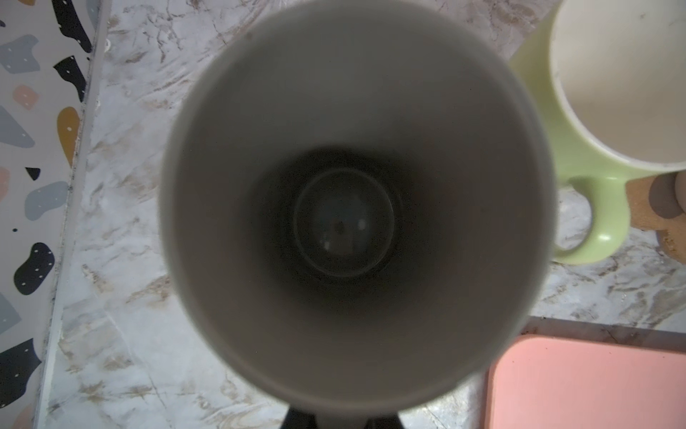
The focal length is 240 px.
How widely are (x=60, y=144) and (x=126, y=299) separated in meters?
0.19

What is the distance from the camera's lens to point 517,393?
191mm

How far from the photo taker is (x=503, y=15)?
0.20 m

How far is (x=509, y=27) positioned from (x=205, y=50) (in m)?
0.27

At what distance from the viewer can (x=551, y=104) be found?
96 millimetres

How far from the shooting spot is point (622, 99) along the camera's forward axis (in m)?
0.13

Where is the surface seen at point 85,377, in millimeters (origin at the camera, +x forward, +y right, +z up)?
(216, -228, -127)

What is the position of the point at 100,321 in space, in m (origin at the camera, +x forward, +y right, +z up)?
(0.217, -0.214, -0.080)

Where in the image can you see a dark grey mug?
(334, 111)

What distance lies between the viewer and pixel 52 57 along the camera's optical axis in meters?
0.25

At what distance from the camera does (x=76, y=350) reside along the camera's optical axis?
0.22m

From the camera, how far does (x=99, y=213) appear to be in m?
0.22

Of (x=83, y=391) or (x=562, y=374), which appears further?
(x=83, y=391)

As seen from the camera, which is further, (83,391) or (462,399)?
(83,391)

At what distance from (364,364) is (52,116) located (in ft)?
1.27

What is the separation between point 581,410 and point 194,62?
0.42 metres

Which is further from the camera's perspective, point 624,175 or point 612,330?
point 612,330

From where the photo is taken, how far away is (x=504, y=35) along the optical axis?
204mm
